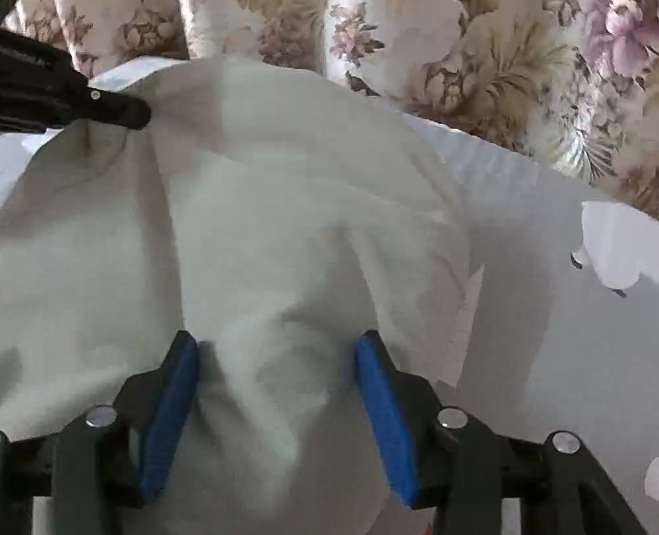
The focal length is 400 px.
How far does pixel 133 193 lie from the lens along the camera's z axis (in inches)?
6.61

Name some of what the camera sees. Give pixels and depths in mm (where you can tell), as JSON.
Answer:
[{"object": "flowered curtain", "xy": [439, 4], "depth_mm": 290}, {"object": "large pale garment", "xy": [249, 213], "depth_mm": 156}, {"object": "grey sheet", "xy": [635, 370]}]

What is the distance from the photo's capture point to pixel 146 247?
0.495ft

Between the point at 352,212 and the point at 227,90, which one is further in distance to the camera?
the point at 227,90

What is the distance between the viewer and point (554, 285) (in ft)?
0.742

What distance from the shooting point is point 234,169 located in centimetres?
17.2

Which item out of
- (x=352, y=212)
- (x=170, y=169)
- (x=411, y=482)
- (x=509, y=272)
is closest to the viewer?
(x=411, y=482)

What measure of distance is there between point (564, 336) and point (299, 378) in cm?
17.2

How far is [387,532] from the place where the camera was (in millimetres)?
142

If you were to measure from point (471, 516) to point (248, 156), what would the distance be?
164 millimetres

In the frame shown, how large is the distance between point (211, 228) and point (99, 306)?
0.179 feet

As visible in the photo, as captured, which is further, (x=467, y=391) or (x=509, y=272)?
(x=509, y=272)

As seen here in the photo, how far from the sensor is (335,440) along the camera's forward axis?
4.29 inches

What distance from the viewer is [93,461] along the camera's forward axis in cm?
5.8

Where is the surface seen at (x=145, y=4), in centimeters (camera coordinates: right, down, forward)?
(-25.4, -37.9, 44.4)

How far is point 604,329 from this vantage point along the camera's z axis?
206mm

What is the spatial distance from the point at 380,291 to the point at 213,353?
60 millimetres

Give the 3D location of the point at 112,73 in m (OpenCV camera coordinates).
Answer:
(-0.284, -0.257, 0.434)
